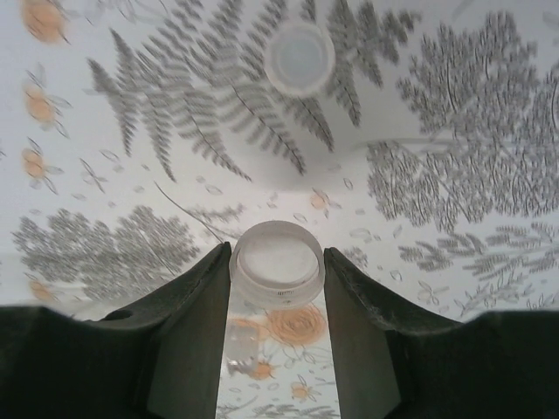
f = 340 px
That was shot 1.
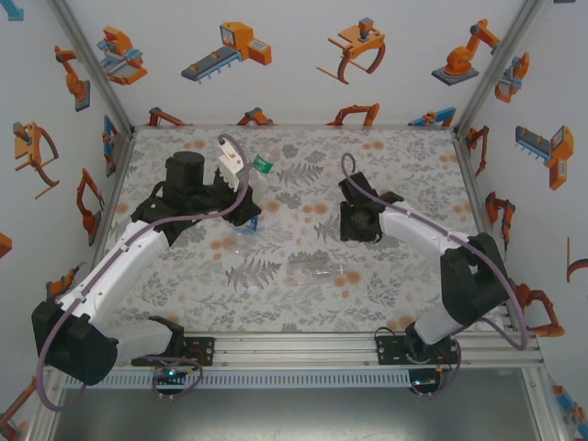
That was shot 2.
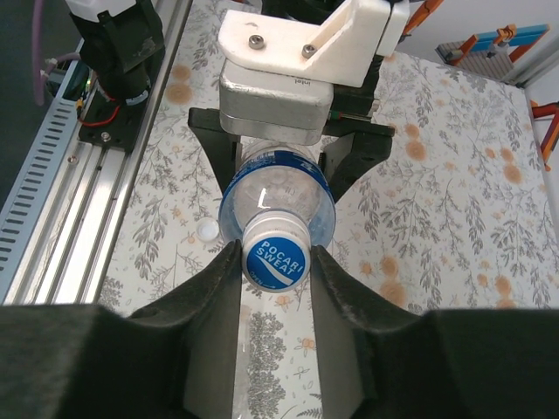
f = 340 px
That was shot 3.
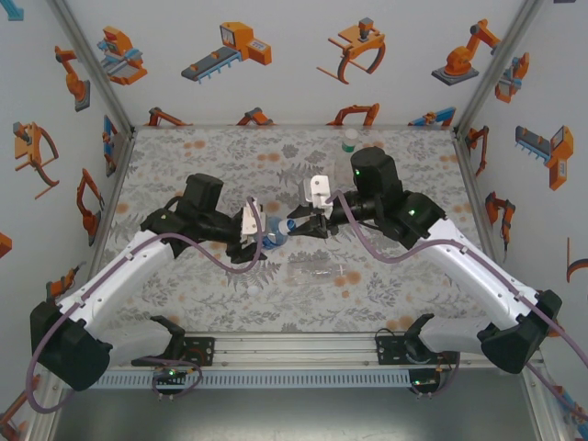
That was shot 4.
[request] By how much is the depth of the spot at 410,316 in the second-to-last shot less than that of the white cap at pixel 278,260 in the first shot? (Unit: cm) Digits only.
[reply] 7.9
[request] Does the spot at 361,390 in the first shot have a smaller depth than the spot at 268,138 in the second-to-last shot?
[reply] yes
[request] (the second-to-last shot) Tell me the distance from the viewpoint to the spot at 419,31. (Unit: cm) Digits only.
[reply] 71.8
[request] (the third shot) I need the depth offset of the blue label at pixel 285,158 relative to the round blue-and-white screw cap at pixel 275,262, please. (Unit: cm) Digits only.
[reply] 4.2
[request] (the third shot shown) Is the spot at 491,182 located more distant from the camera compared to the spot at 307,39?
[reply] yes
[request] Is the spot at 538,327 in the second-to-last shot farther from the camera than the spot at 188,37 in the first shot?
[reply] no
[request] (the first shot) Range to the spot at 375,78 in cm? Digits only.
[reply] 16.2
